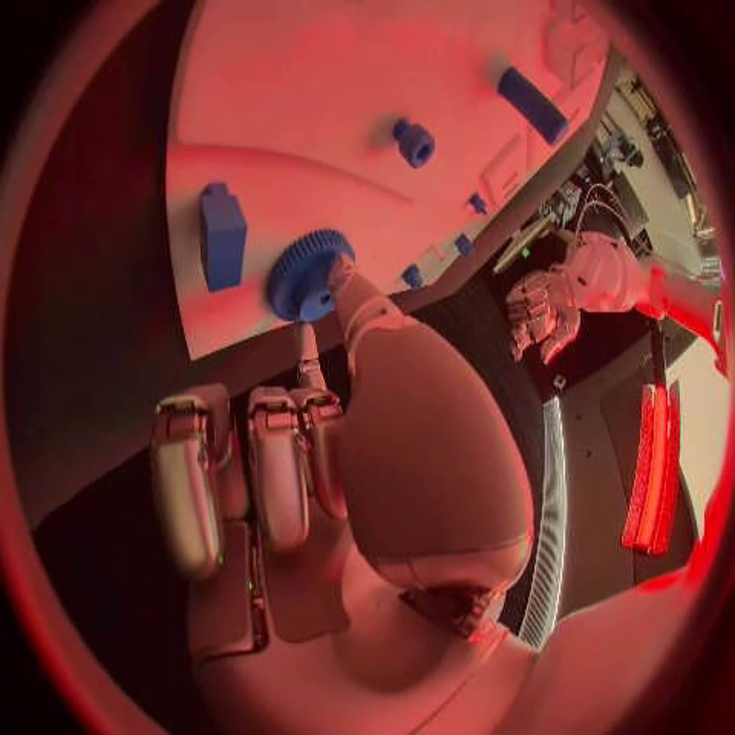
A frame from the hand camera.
<question>What's the depth to the point at <247, 170>, in inches? Roughly is fine.</question>
<answer>2</answer>
<question>which is deeper the point at <447, 250> or the point at <398, 212></question>
<answer>point at <447, 250></answer>
<question>I'd like the distance from the camera to the point at <418, 242>. (Unit: inches) Roughly is fine.</question>
<answer>8</answer>
<question>ok so the point at <250, 253> and the point at <225, 271>, which one is further away from the camera in this shot</question>
<answer>point at <250, 253></answer>
<question>What's the range from the camera to the point at <290, 248>, in inches? Roughly is fine.</question>
<answer>4</answer>
